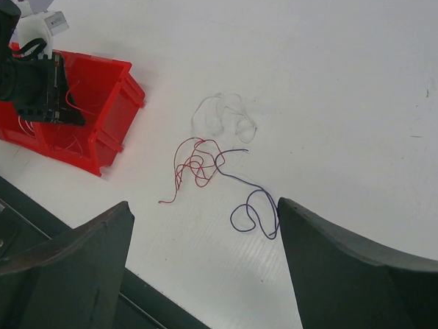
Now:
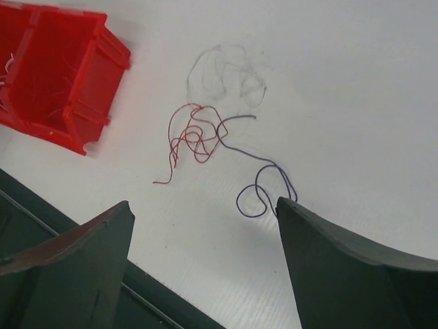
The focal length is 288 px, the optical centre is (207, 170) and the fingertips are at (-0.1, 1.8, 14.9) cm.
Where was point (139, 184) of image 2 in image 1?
[146, 203]
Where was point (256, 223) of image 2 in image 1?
[246, 237]
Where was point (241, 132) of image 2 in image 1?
[235, 162]
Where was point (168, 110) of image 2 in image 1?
[175, 142]
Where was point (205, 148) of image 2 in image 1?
[204, 174]
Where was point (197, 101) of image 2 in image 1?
[199, 136]
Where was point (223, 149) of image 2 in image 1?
[220, 176]
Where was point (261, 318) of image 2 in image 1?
[248, 324]
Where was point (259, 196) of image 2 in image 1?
[249, 215]
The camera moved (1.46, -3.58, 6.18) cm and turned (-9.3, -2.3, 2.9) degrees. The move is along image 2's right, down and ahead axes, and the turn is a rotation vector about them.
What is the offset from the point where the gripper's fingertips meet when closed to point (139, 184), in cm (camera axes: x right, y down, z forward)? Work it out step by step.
Match in image 1: (146, 203)
Lens distortion: small
Without the rotation = (146, 203) rotated by (9.3, 2.3, -2.9) degrees = (159, 159)
Parallax in y = 159 − 184 = -25 px
Pixels from centre = 159 − 170 = -11 px
Depth = (focal length × move down − pixels from centre × move ahead) ÷ parallax = (288 × (-3.58) − (-11) × 6.18) ÷ (-25) = (-1031.04 − (-67.98)) ÷ (-25) = -963.06 ÷ (-25) = 38.5 cm
Right of the camera = (x − centre x) × depth ÷ focal length = (139 − 207) × 38.5 ÷ 288 = -9.1 cm
Down from the camera = (y − centre y) × depth ÷ focal length = (184 − 170) × 38.5 ÷ 288 = 1.9 cm
From the fingertips = (right, down, depth) − fingertips = (-9.1, 1.9, 38.5) − (-0.1, 1.8, 14.9) = (-9.0, 0.1, 23.6) cm
Is that point where the fingertips would close? no
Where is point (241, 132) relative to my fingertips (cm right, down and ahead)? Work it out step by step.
Match in image 1: (235, 162)
Lens distortion: small
Without the rotation = (235, 162) rotated by (9.3, 2.3, -2.9) degrees = (246, 113)
Parallax in y = 113 − 132 = -19 px
Pixels from centre = 113 − 170 = -57 px
Depth = (focal length × move down − pixels from centre × move ahead) ÷ parallax = (288 × (-3.58) − (-57) × 6.18) ÷ (-19) = (-1031.04 − (-352.26)) ÷ (-19) = -678.78 ÷ (-19) = 35.7 cm
Right of the camera = (x − centre x) × depth ÷ focal length = (241 − 207) × 35.7 ÷ 288 = 4.2 cm
Down from the camera = (y − centre y) × depth ÷ focal length = (132 − 170) × 35.7 ÷ 288 = -4.7 cm
From the fingertips = (right, down, depth) − fingertips = (4.2, -4.7, 35.7) − (-0.1, 1.8, 14.9) = (4.3, -6.5, 20.8) cm
Is that point where the fingertips would close? no
